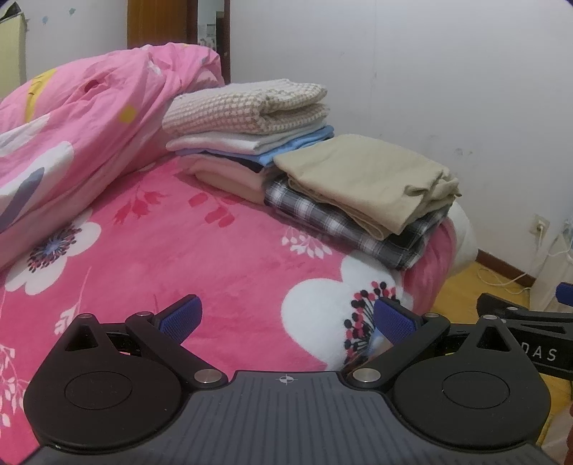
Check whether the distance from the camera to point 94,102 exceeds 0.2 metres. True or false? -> True
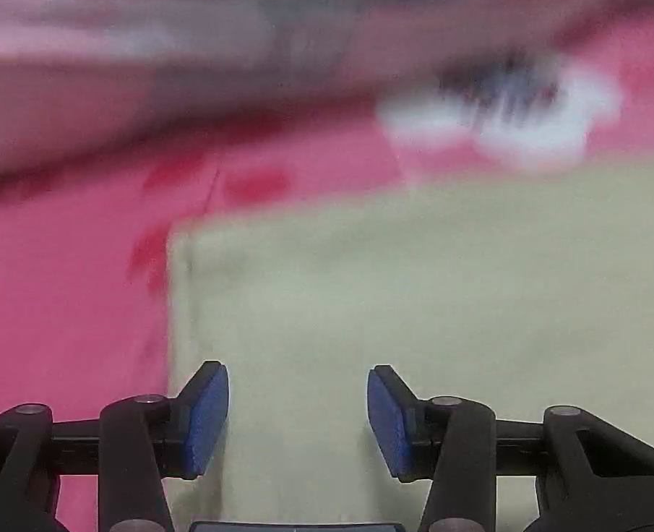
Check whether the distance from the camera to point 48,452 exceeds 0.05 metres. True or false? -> True
